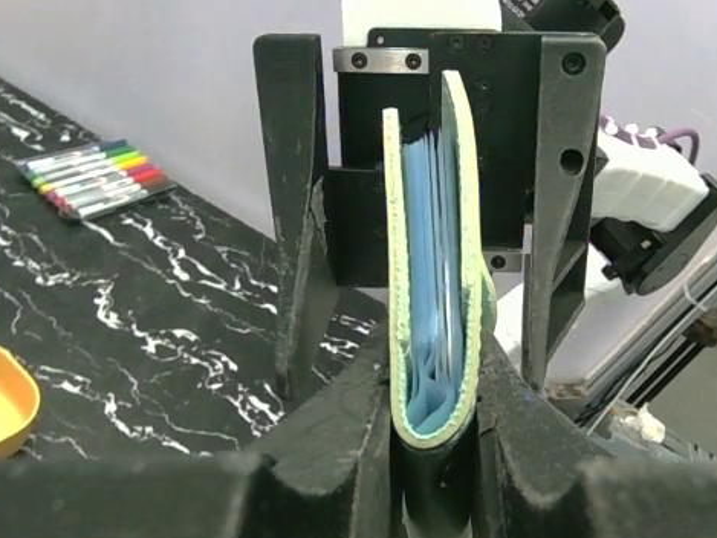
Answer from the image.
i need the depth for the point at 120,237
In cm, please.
79.2 centimeters
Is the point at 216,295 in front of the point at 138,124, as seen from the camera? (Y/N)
Y
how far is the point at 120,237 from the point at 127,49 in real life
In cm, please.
25.0 centimeters
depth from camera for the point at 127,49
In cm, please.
86.2 centimeters
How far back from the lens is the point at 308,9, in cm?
75.7 centimeters
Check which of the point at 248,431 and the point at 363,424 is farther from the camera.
the point at 248,431
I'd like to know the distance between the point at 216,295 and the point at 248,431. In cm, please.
18.1 centimeters
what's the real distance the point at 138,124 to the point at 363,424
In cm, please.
90.3 centimeters
